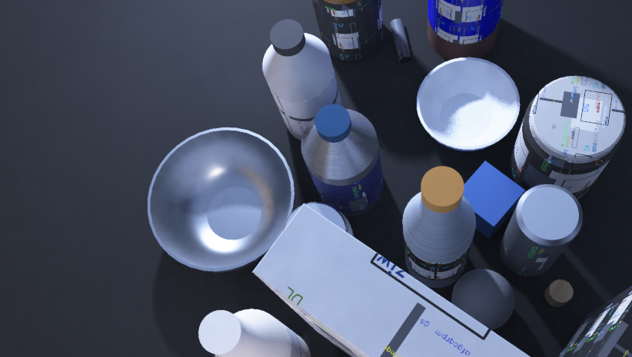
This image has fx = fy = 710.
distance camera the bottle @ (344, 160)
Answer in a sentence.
The bottle @ (344, 160) appears at a camera distance of 61.7 centimetres.
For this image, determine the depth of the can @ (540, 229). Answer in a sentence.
Looking through the camera, the can @ (540, 229) is about 57.6 centimetres away.
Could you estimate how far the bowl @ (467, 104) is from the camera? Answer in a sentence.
Relative to the camera, the bowl @ (467, 104) sits at a depth of 76.1 centimetres.
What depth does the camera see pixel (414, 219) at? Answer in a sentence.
Along the camera's viewing axis, pixel (414, 219) is 56.4 centimetres out.
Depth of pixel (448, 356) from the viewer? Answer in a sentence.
Relative to the camera, pixel (448, 356) sits at a depth of 40.1 centimetres.
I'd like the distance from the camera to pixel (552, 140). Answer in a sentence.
The range from the camera to pixel (552, 140) is 60.1 centimetres.
